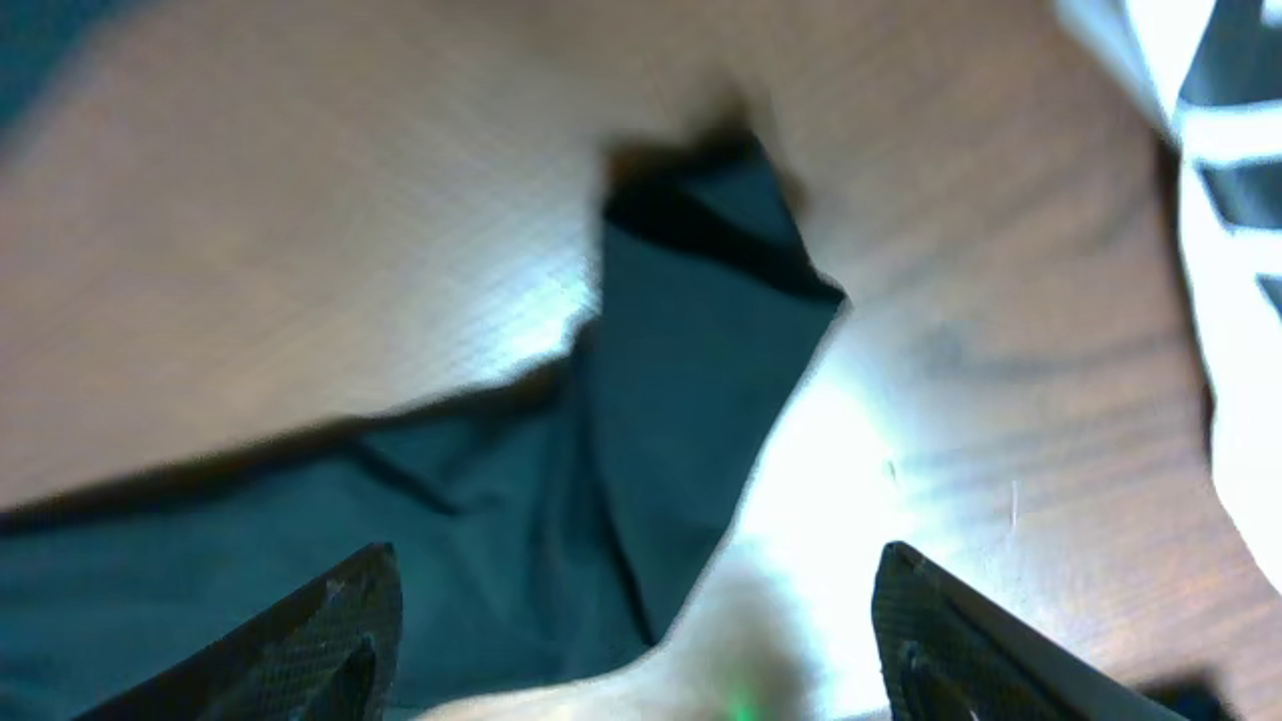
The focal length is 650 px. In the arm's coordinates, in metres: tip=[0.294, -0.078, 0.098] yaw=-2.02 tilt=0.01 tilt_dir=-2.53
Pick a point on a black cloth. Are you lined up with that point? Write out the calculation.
Black cloth: pixel (549, 497)
Where the gripper would land: (635, 330)
Offset right in the picture ≈ -0.028 m
Offset up in the picture ≈ -0.064 m
Picture right, in the arm's axes = (cos(yaw), sin(yaw)) = (cos(-2.02), sin(-2.02)) = (-0.434, -0.901)
Picture up, in the arm's axes = (-sin(yaw), cos(yaw)) = (0.901, -0.434)
Move = offset right × picture right + offset up × picture up = -0.028 × (-0.434, -0.901) + (-0.064) × (0.901, -0.434) = (-0.046, 0.053) m
Target = tip + move = (0.294, -0.078) + (-0.046, 0.053) = (0.248, -0.025) m
Length of the move = √((-0.046)² + 0.053²) = 0.070 m
Lined up (within 0.02 m)? 0.070 ≥ 0.02, so no
